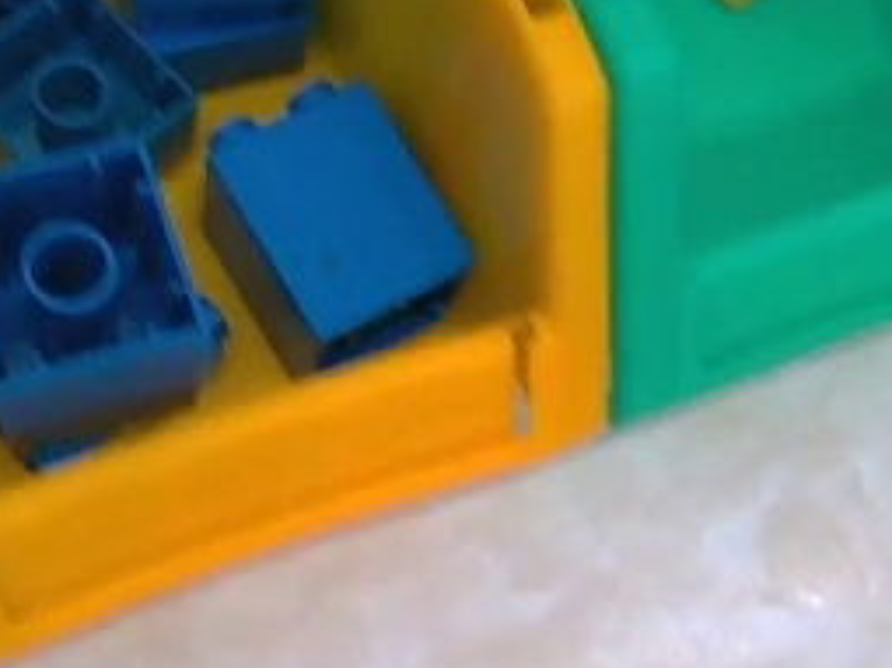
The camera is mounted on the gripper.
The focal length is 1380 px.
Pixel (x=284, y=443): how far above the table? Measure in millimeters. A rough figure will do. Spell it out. forty-four millimetres
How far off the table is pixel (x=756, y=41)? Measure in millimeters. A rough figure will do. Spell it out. zero millimetres
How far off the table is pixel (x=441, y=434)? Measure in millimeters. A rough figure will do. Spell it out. thirty-eight millimetres
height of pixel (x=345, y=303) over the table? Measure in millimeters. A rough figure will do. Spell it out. thirty-six millimetres
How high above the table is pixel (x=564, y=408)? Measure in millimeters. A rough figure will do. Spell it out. thirty-eight millimetres
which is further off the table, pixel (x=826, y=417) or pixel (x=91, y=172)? pixel (x=91, y=172)
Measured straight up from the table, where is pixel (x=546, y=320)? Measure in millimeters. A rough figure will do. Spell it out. fifty millimetres
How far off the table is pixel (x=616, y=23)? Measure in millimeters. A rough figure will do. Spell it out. eighty-two millimetres
